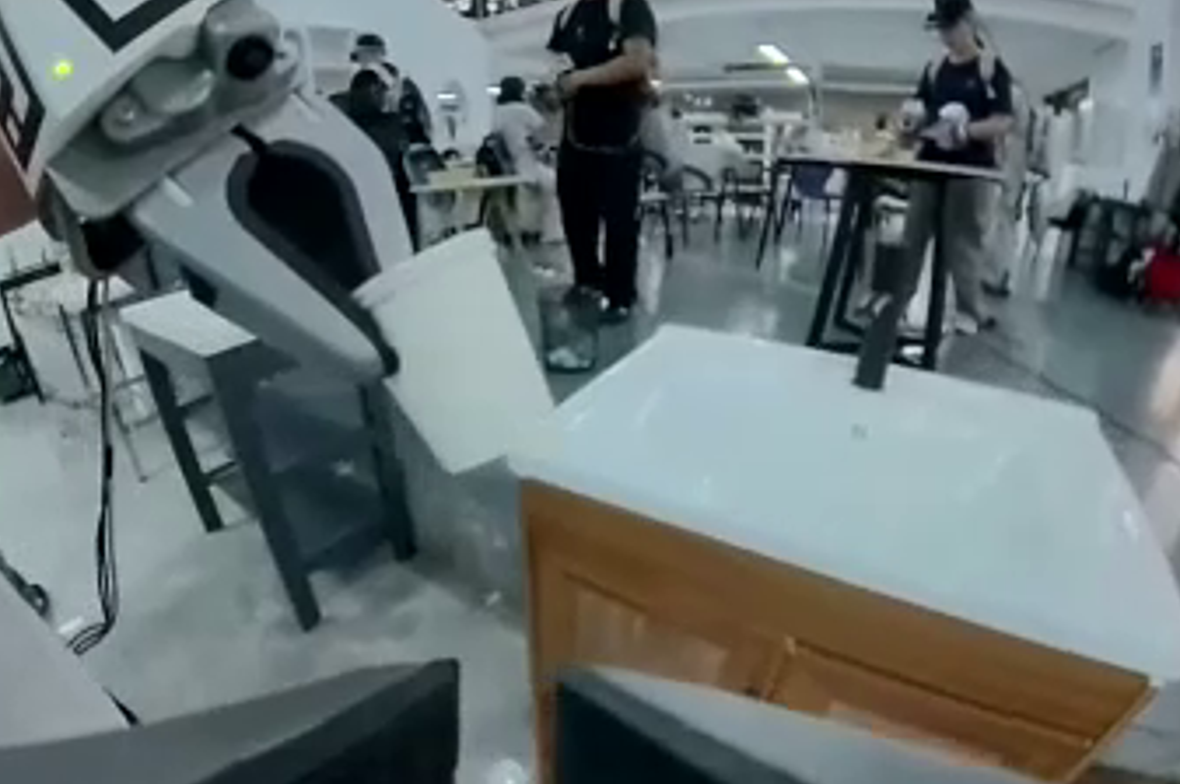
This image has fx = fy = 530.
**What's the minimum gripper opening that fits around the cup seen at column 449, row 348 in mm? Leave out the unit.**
58

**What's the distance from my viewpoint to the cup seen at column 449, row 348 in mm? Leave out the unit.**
196

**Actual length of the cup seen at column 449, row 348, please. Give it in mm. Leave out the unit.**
85

